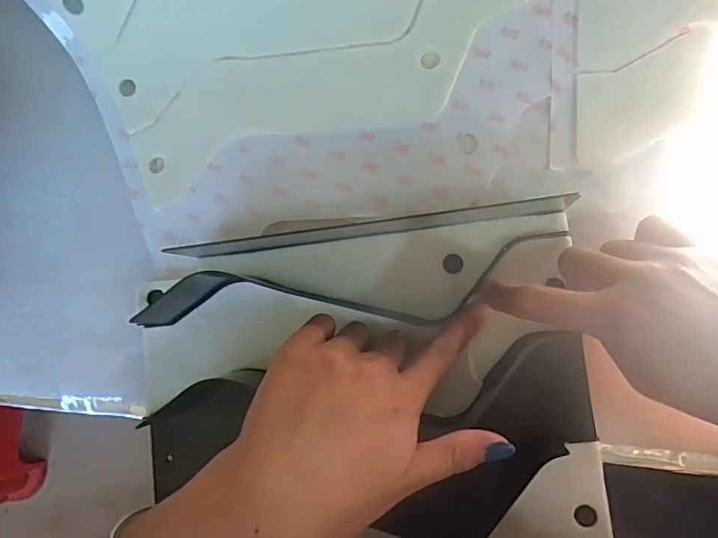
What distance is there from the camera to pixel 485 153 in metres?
0.30

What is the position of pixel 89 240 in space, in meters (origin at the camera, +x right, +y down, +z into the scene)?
(-0.170, -0.018, 0.339)

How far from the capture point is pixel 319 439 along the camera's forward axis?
217 mm

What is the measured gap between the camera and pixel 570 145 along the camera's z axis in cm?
29.9

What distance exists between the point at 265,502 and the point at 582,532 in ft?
0.58

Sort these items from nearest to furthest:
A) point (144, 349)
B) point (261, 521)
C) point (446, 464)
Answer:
point (261, 521) < point (446, 464) < point (144, 349)

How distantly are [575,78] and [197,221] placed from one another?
0.24 metres

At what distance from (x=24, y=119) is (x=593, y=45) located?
0.36 metres

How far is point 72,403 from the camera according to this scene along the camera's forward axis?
13.41 inches

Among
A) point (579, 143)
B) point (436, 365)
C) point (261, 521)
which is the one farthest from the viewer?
point (579, 143)

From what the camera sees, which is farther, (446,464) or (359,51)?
(359,51)

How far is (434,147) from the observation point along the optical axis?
0.31 m

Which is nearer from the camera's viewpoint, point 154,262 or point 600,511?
point 600,511

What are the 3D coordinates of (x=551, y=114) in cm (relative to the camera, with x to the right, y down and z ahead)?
(11.1, -8.9, 30.2)

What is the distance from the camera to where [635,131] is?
29.4 centimetres

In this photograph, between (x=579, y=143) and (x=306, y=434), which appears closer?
(x=306, y=434)

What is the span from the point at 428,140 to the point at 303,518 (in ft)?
0.69

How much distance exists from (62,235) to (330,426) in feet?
0.75

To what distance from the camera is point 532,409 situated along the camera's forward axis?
0.29 m

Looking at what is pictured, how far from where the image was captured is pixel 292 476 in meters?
0.21

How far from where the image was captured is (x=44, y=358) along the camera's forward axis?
344mm

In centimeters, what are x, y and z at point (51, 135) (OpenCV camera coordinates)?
(-20.1, -8.8, 35.4)

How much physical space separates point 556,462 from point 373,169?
0.19m
